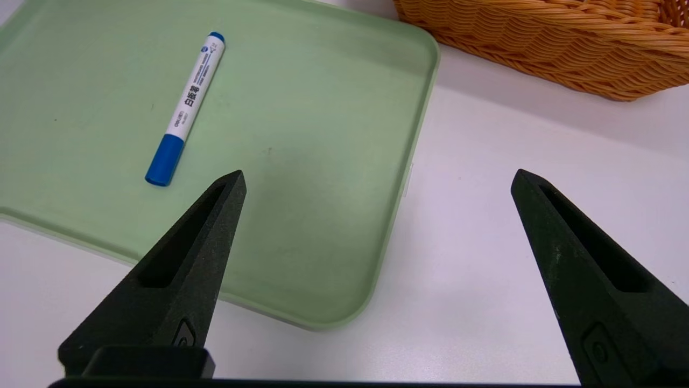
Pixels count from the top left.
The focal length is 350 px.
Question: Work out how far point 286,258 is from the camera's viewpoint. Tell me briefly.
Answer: Around 25.0 centimeters.

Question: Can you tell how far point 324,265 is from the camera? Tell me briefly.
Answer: 24.9 centimeters.

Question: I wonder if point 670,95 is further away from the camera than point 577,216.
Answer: Yes

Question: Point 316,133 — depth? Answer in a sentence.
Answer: That's 28.9 centimeters.

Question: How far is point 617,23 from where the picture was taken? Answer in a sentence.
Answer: The depth is 22.3 centimeters.

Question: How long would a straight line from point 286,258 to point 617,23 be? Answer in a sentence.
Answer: They're about 26.8 centimeters apart.

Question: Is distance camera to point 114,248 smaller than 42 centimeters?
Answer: Yes

